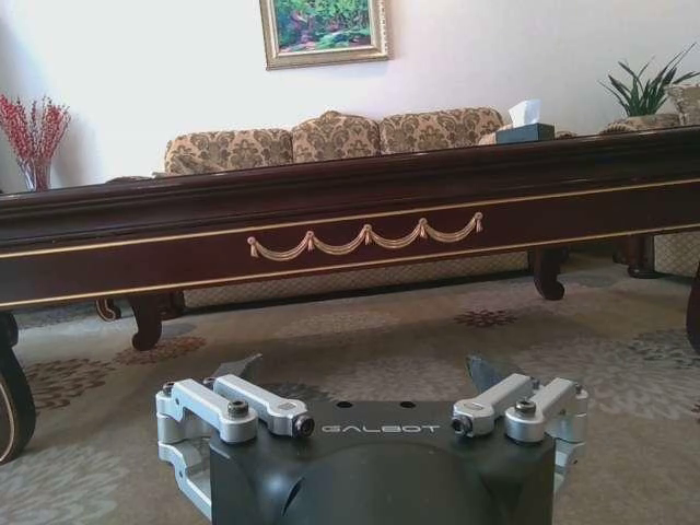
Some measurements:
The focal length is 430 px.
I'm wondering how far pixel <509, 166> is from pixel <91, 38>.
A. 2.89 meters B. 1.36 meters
A. 2.89 meters
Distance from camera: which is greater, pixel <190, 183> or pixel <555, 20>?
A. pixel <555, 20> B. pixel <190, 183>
A. pixel <555, 20>
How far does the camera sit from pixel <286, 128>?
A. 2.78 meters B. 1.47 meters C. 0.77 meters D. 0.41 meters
A. 2.78 meters
